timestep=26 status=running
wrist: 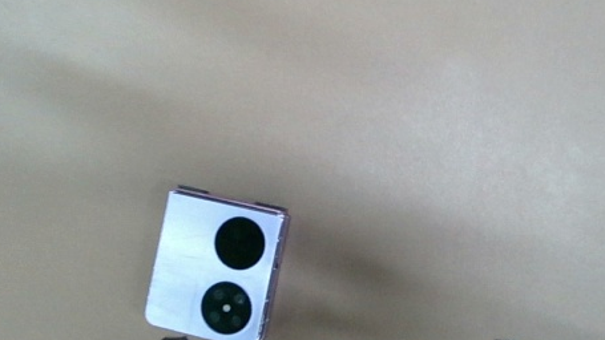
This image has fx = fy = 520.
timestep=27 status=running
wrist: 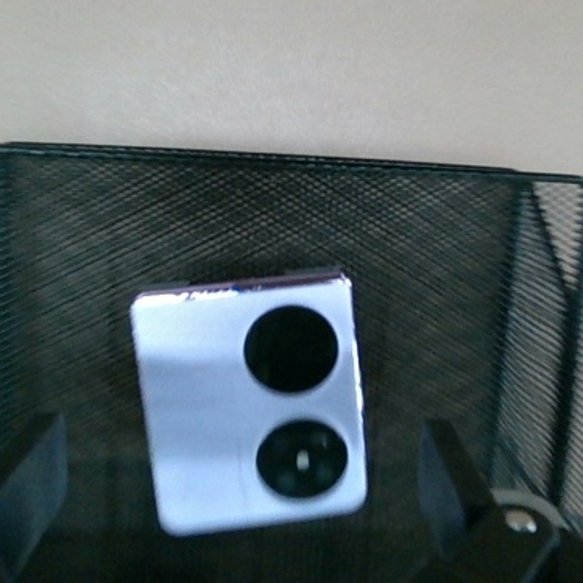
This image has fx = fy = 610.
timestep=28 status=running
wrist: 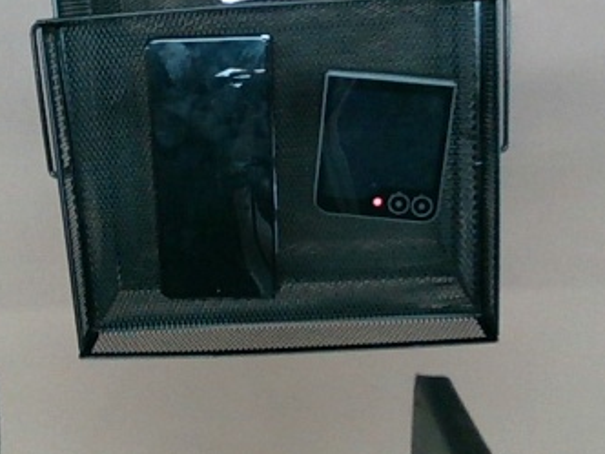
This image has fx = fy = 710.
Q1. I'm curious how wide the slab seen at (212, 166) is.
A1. 2.7 in

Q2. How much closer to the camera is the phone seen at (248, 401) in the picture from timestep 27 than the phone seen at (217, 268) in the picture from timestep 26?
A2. 4.2 in

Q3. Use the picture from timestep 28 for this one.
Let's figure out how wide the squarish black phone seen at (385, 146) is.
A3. 2.8 in

